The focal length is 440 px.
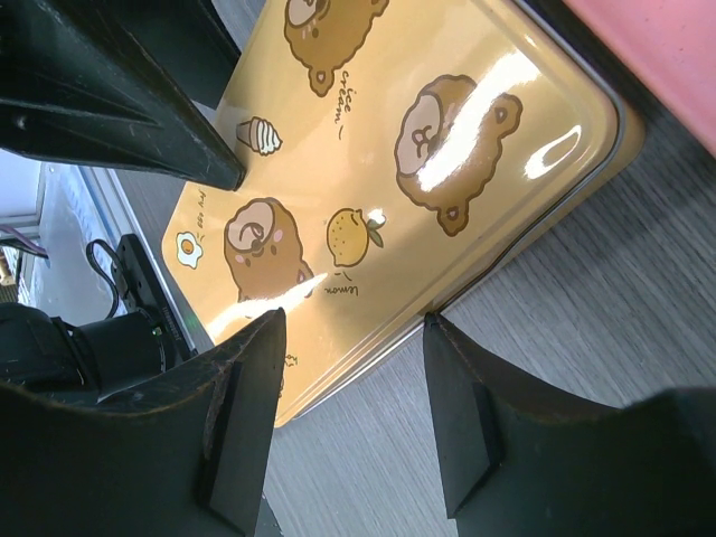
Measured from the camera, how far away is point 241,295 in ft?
0.62

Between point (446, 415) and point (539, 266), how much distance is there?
0.08 meters

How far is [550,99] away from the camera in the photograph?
0.325ft

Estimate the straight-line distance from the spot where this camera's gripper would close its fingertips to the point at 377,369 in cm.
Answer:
8.9

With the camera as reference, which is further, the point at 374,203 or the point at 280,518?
the point at 280,518

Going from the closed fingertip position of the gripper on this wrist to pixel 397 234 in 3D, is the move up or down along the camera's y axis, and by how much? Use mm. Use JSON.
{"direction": "up", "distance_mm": 28}

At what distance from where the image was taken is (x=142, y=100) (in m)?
0.14

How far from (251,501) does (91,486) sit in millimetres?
65

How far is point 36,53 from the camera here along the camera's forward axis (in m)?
0.13

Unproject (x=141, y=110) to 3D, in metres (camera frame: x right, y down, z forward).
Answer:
(-0.072, -0.052, 0.144)

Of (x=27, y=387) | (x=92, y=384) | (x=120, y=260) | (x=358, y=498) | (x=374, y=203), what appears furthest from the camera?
(x=120, y=260)

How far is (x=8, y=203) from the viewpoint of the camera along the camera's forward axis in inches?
23.16

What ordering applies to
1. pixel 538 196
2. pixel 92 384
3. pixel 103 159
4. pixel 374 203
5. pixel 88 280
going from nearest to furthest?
pixel 538 196 < pixel 374 203 < pixel 103 159 < pixel 92 384 < pixel 88 280

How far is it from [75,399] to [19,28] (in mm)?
276

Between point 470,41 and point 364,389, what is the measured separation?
182 millimetres

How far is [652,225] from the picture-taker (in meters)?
0.14

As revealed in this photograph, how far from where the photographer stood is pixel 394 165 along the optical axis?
5.05 inches

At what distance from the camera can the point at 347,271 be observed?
149 millimetres

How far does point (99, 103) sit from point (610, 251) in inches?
6.92

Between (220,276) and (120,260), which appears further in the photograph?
(120,260)

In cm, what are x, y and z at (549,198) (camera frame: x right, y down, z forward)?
(4.6, -1.7, 10.5)

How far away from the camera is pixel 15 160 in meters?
0.54

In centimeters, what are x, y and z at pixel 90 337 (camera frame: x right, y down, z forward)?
(-21.6, 5.6, 34.8)

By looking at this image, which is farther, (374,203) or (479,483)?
(374,203)

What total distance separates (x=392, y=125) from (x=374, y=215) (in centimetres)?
2.7

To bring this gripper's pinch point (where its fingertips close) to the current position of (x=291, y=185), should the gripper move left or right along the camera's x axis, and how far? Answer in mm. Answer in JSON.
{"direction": "left", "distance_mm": 22}

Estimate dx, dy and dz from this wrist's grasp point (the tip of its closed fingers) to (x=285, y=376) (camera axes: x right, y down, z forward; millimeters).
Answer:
(-28, 28, 35)
